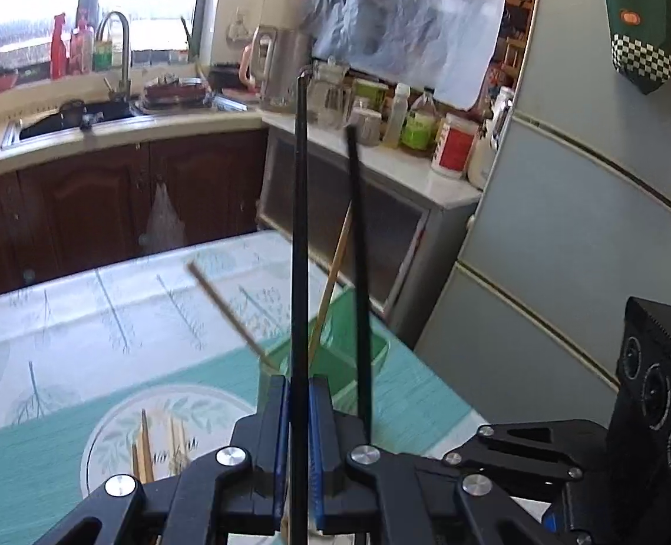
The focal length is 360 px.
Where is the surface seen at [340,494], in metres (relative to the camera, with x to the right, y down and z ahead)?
(0.002, 0.047, 0.067)

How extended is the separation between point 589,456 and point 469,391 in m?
0.75

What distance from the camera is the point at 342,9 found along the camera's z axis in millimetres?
1048

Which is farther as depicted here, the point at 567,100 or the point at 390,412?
the point at 567,100

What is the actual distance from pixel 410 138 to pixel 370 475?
989 millimetres

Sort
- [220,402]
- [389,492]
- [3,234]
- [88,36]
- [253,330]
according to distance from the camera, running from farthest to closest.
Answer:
[88,36], [3,234], [253,330], [220,402], [389,492]

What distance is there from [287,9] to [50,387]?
152.2 cm

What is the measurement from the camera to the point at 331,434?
85 millimetres

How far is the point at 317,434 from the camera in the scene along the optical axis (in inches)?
3.38

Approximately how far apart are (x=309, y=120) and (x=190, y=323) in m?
0.78

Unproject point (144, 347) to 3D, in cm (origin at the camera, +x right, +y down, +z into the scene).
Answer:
(-23.4, 9.2, 39.3)

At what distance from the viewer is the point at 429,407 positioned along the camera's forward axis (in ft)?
1.38

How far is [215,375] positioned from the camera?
0.39 metres

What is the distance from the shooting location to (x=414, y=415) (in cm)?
40.6

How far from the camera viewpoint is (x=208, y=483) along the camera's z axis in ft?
0.21

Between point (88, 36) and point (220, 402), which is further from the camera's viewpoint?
point (88, 36)

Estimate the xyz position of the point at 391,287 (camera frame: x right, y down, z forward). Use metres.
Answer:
(0.136, 0.035, 0.876)

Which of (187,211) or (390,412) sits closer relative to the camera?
(390,412)

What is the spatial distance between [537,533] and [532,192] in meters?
0.67

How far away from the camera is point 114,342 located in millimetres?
386

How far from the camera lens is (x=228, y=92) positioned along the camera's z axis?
4.008 feet

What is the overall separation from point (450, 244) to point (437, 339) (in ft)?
0.74

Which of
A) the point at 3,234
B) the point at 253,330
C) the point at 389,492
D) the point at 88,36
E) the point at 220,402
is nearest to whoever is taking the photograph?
the point at 389,492
